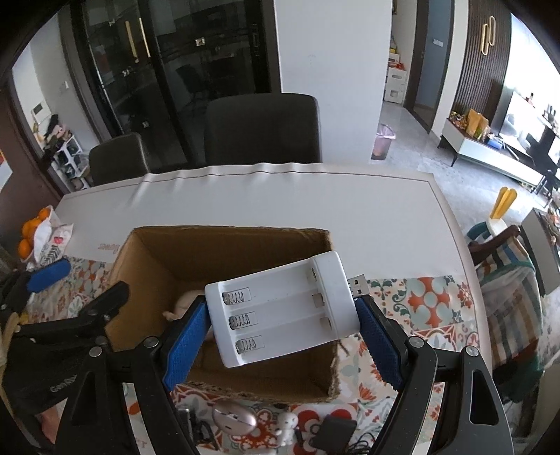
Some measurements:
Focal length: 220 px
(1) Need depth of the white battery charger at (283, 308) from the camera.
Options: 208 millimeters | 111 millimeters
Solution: 111 millimeters
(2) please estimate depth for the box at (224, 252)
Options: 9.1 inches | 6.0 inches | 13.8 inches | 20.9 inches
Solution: 9.1 inches
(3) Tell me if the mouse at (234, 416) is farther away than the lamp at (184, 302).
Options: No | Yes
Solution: No
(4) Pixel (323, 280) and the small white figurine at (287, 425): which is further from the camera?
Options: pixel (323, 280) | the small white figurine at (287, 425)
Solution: the small white figurine at (287, 425)
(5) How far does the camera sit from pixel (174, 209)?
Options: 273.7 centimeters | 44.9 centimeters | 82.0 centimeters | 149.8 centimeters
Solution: 44.9 centimeters
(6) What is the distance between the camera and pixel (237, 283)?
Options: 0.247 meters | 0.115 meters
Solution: 0.115 meters
